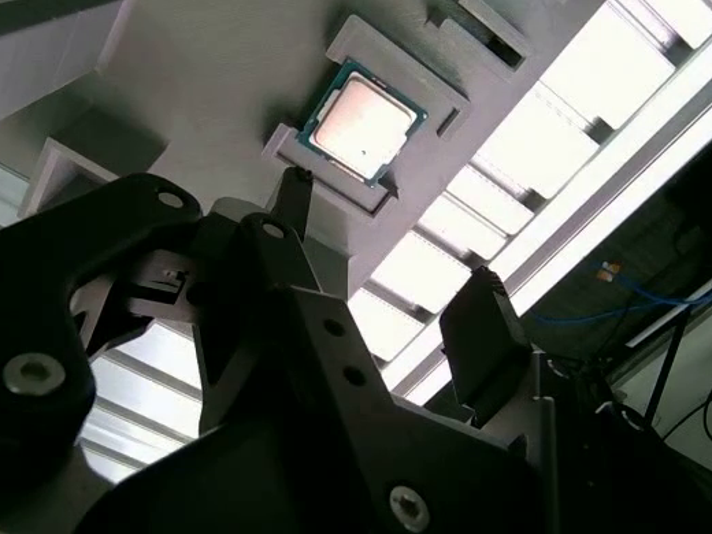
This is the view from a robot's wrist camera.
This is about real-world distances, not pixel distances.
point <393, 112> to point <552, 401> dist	13.7 cm
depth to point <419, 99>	20.9 cm
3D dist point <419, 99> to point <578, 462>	15.6 cm
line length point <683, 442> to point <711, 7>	145.9 cm
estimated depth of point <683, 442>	136.7 cm
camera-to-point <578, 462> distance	8.6 cm
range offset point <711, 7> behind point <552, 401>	10.7 cm
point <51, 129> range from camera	22.4 cm
